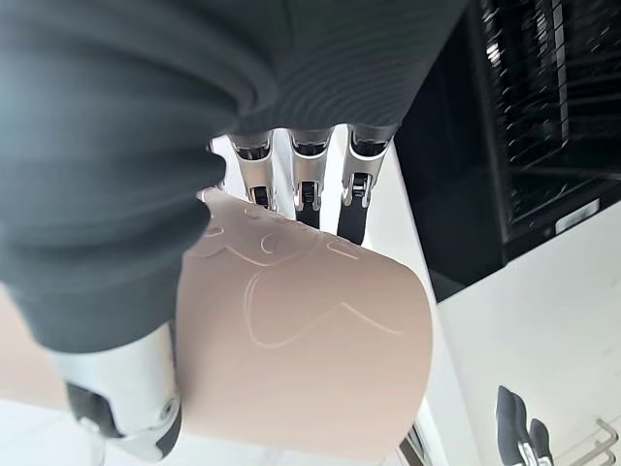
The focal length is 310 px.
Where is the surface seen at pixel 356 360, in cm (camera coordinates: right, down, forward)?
(1.8, 3.3, 9.0)

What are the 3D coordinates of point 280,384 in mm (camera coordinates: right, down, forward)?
(-4, 37, 84)

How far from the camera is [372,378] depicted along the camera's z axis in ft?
0.299

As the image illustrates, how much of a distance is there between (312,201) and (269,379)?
10.1 centimetres

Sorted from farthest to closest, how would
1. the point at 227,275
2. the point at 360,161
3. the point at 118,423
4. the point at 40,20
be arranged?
the point at 360,161 > the point at 227,275 > the point at 118,423 > the point at 40,20

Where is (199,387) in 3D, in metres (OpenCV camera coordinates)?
(-0.025, 0.036, 0.080)

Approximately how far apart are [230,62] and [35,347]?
0.281 ft

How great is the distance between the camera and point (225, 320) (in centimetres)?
8.2

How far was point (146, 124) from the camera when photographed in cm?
4.1

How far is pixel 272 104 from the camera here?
0.067 m

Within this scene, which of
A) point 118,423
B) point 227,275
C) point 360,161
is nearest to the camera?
point 118,423

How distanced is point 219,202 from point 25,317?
0.183ft

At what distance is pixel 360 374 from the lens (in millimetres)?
90

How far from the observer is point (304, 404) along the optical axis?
85mm

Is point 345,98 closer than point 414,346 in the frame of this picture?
Yes

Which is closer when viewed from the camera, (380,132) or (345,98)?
(345,98)

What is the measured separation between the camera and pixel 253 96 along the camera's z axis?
0.058 m

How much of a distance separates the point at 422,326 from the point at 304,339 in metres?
0.041

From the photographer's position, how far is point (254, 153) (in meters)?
0.134

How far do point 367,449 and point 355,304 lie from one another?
0.142ft

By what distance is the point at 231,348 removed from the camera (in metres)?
0.081

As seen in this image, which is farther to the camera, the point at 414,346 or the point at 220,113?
the point at 414,346
